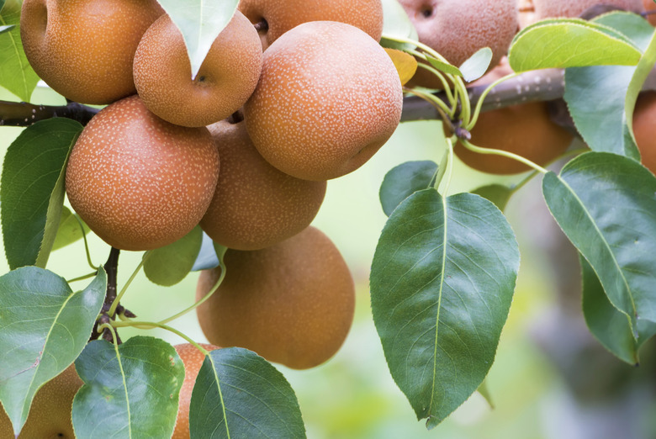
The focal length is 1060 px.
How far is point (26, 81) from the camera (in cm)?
56.5
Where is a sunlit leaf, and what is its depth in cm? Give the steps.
Pixel: (442, 296)
Edge pixels: (431, 427), (452, 195)
Apparent span = sqrt((452 - 431)**2 + (427 - 195)**2) = 233 px
Real span ~ 11.0 cm
Distance = focal length * real span / apparent span = 1060 * 11.0 / 233 = 50.0 cm
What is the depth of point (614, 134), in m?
0.61
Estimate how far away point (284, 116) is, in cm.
47.1
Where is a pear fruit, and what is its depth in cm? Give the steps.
Pixel: (323, 100)
Edge pixels: (277, 167), (368, 36)
Apparent span = sqrt((368 - 277)**2 + (167 - 36)**2) = 160 px
Real span ~ 7.1 cm
Distance = focal length * real span / apparent span = 1060 * 7.1 / 160 = 47.0 cm
